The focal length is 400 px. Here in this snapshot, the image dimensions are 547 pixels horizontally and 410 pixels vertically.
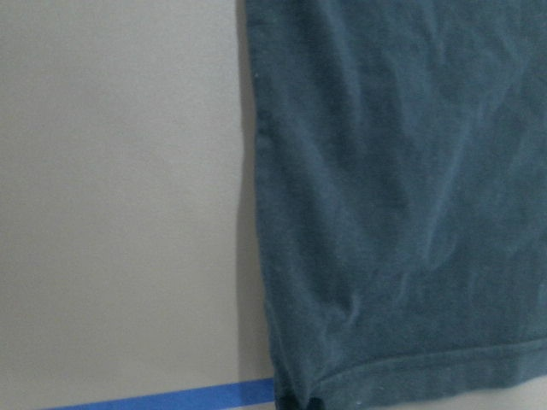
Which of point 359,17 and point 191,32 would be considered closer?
point 191,32

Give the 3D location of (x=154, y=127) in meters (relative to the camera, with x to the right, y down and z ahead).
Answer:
(-0.045, -0.030, 0.151)

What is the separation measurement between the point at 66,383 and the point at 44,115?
0.096 m

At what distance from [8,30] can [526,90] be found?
234mm

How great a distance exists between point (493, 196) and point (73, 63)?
0.197m

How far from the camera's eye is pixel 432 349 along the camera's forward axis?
18.7 centimetres

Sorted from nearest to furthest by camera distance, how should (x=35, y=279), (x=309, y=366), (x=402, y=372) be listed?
(x=35, y=279) → (x=309, y=366) → (x=402, y=372)

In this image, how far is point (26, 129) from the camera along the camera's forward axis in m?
0.138

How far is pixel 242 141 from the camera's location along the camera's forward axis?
6.35 inches

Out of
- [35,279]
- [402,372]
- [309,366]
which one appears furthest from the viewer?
[402,372]

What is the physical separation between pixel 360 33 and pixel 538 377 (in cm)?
19.9

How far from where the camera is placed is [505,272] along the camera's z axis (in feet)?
0.660

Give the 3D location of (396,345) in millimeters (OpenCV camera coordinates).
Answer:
(56, 63, 181)

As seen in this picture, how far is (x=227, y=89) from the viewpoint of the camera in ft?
0.523

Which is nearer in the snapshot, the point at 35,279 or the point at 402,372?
the point at 35,279

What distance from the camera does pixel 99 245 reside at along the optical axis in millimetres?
146

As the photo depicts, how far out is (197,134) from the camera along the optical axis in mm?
156

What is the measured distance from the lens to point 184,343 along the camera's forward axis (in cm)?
15.5

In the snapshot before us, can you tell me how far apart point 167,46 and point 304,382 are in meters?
0.142

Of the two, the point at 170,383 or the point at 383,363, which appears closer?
the point at 170,383

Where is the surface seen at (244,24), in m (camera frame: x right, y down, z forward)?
(-0.012, -0.074, 0.162)

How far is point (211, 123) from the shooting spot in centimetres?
15.8

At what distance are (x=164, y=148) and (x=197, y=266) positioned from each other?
4.7 centimetres
